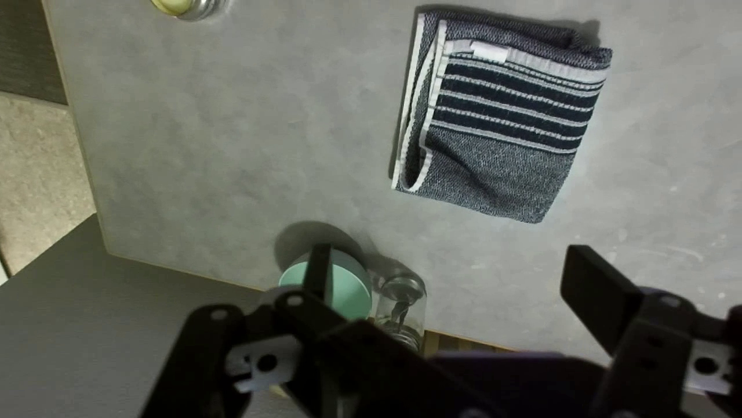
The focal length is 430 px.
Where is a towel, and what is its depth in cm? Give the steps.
Pixel: (510, 116)
Opposite edges: (402, 95), (585, 132)
Size in pixels = sqrt((585 - 402)^2 + (132 - 95)^2) = 187 px
Actual size: about 21.9 cm
Distance = focal length * actual size / size in pixels = 430 * 21.9 / 187 = 50.4 cm
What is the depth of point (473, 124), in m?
0.518
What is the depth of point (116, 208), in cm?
76.0
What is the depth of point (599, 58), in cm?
43.7
